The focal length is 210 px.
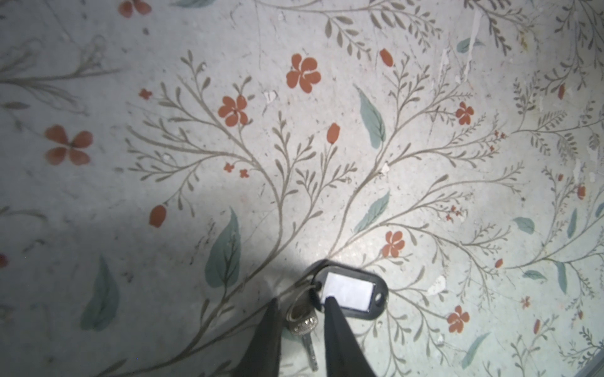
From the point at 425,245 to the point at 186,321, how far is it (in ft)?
0.424

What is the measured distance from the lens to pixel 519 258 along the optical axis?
154 mm

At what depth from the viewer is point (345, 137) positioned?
0.107 metres

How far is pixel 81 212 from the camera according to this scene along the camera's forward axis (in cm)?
7.6

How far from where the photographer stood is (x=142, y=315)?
0.275ft

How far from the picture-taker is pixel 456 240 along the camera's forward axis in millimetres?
134

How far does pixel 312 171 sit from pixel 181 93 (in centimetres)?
6.3

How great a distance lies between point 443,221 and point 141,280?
0.158m

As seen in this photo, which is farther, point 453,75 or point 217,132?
point 453,75

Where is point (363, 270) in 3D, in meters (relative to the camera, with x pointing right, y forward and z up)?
(0.033, 0.114, -0.041)

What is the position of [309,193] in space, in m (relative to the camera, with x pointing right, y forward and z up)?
(0.004, 0.102, -0.002)

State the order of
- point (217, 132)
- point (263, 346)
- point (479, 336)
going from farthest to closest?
1. point (479, 336)
2. point (217, 132)
3. point (263, 346)

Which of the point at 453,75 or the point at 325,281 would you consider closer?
the point at 325,281

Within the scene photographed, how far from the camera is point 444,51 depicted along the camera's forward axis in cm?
12.3

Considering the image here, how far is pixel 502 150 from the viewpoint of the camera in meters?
0.143

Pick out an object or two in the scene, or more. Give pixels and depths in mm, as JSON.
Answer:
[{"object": "black-tagged key", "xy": [302, 321], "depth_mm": 103}]

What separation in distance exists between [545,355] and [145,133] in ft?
1.008

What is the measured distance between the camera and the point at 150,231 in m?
0.083
